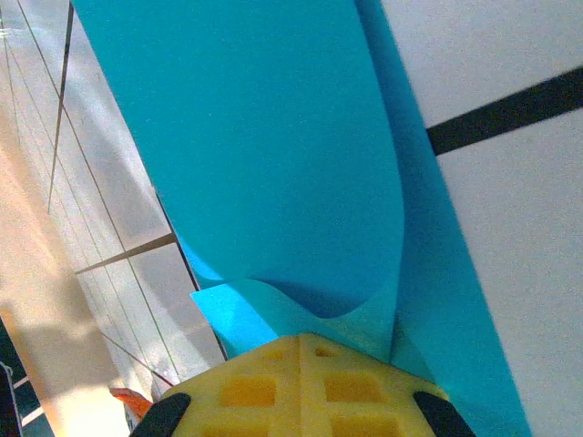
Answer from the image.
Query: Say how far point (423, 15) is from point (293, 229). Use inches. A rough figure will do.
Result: Close to 2 inches.
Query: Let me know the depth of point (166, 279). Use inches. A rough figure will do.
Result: About 7 inches.
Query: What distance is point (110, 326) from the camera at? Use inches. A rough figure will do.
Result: Somewhere near 17 inches.
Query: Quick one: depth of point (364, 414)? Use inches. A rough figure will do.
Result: 2 inches.
